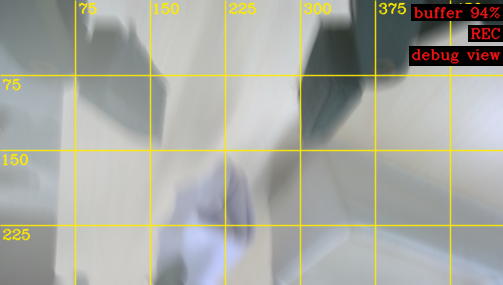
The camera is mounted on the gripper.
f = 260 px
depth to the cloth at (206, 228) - 0.135 m
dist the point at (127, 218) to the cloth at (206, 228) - 0.241 m
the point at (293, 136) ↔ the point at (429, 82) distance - 0.124 m
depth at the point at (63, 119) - 0.245 m
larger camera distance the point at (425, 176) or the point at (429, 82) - the point at (425, 176)
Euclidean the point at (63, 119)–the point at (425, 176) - 0.375 m
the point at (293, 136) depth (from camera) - 0.252 m
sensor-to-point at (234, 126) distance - 0.246 m
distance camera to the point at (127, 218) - 0.328 m
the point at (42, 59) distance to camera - 0.060 m
